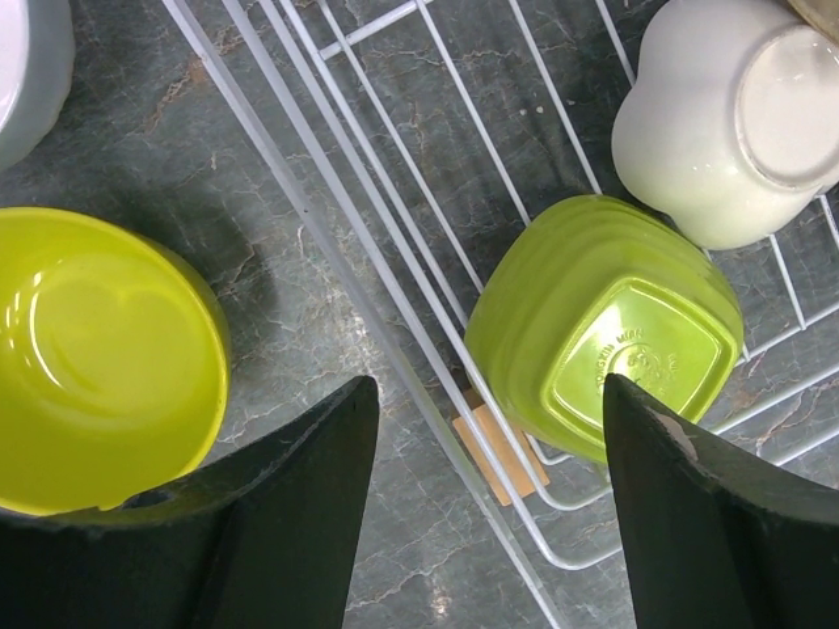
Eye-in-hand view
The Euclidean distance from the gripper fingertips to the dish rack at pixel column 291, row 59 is 162 mm.
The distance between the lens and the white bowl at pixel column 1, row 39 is 168 mm.
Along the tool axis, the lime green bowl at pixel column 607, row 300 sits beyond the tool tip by 41 mm.
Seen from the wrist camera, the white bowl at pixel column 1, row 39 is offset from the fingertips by 145 mm to the left.
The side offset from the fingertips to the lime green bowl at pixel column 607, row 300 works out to 39 mm to the right.
